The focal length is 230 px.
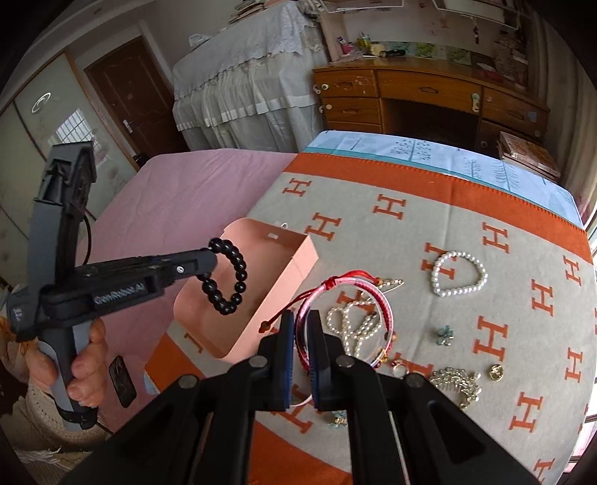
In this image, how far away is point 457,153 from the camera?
0.353m

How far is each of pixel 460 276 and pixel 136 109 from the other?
3.472m

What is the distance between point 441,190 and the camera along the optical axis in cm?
31.1

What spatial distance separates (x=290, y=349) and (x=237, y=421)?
4.0cm

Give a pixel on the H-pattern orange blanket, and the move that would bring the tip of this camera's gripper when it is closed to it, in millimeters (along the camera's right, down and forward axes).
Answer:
(466, 209), offset (257, -110, 147)

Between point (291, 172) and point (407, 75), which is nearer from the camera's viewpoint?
point (291, 172)

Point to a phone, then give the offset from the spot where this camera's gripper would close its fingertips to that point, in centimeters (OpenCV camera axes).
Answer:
(121, 381), offset (-49.0, 30.4, 28.3)

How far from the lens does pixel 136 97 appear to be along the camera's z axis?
1.830m

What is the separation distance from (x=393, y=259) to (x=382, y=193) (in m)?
0.127

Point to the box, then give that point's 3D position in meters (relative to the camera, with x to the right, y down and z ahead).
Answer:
(295, 261), at (-0.005, 0.005, 0.263)

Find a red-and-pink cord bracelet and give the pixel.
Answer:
(384,310)

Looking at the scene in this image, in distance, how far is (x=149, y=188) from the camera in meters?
1.056

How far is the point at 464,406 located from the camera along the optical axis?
0.148 m

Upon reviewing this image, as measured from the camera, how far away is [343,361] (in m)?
0.078

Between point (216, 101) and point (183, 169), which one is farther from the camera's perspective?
point (216, 101)

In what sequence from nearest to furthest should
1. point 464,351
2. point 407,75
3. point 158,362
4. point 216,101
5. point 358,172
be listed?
point 464,351, point 158,362, point 358,172, point 407,75, point 216,101

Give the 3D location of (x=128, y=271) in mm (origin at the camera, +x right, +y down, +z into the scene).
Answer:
(-97, 8, 103)

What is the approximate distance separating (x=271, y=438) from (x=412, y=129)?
145.4cm

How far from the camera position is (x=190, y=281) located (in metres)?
0.295

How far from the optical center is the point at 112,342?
51.8 centimetres

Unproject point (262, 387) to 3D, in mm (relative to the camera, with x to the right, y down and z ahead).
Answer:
(-13, 46, 70)
